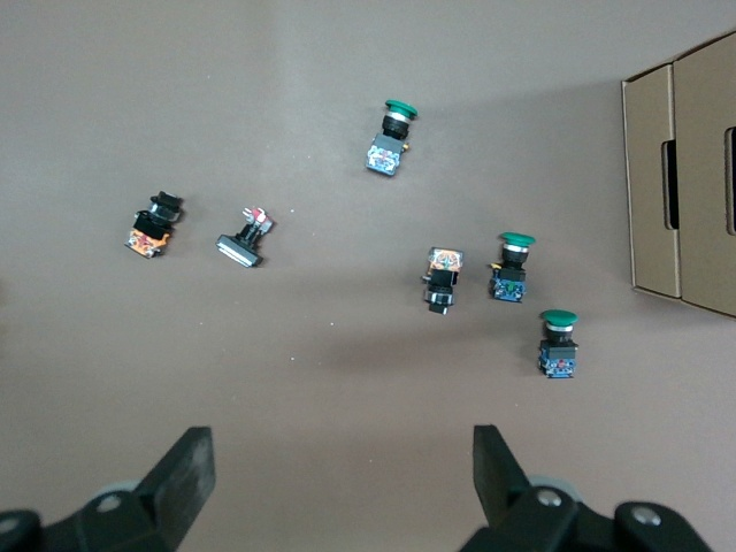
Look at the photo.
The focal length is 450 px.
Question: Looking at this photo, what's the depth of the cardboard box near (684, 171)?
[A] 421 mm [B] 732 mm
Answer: [A] 421 mm

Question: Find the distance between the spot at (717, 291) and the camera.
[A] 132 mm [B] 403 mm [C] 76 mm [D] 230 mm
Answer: [B] 403 mm

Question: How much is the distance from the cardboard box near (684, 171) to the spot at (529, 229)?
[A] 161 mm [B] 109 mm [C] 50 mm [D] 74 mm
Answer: [A] 161 mm

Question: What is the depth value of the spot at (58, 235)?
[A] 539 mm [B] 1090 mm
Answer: [A] 539 mm

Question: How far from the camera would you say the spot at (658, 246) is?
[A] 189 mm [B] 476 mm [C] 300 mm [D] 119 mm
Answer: [B] 476 mm

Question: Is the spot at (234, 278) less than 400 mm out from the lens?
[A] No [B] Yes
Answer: [A] No

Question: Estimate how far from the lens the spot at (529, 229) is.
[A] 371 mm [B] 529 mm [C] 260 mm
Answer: [B] 529 mm

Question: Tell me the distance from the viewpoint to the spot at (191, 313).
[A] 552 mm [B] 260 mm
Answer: [A] 552 mm

